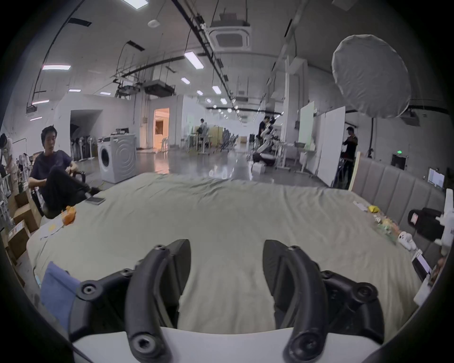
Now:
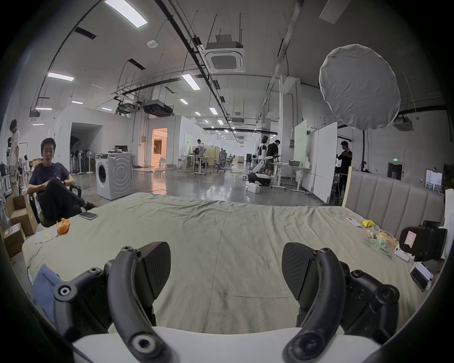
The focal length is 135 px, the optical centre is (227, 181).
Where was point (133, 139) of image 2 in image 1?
[135, 121]
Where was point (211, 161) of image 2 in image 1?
[214, 141]
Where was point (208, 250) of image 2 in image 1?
[228, 228]
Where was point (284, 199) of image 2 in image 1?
[289, 180]
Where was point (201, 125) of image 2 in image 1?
[203, 104]
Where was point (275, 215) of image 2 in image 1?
[287, 194]
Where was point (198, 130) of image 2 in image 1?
[200, 110]
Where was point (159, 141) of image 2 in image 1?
[161, 122]
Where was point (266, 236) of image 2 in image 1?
[282, 214]
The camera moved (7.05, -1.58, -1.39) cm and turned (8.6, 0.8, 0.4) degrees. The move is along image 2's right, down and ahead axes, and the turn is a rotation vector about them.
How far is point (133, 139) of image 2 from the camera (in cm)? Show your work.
Match in image 1: (135, 121)
Lens distortion: too large to triangulate
Estimated depth ≈ 601.8 cm
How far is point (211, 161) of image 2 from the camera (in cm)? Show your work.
Match in image 1: (214, 141)
Lens distortion: small
Without the rotation = (214, 141) rotated by (-8.6, -0.8, -0.4) degrees = (212, 162)
Disparity in x = 212 - 211 = 1 px, too small to triangulate
Estimated depth ≈ 686.6 cm
